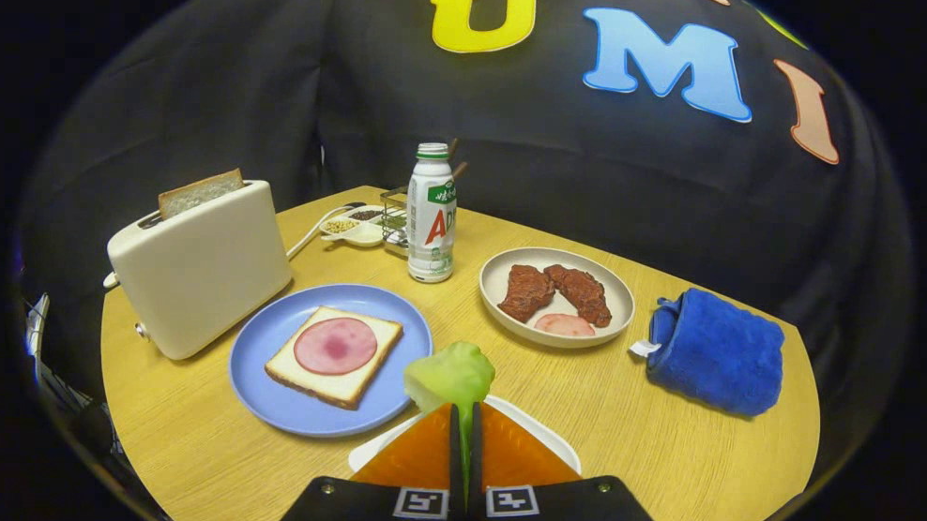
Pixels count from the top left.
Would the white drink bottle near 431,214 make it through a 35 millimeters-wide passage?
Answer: No.
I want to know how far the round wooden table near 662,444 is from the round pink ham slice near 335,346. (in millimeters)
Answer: approx 330 millimeters
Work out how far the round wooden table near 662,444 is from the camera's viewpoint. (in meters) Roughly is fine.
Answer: Around 0.19 meters.
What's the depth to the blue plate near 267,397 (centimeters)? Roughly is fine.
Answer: Somewhere near 21 centimeters.
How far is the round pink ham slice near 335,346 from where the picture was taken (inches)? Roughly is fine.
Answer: About 10 inches.
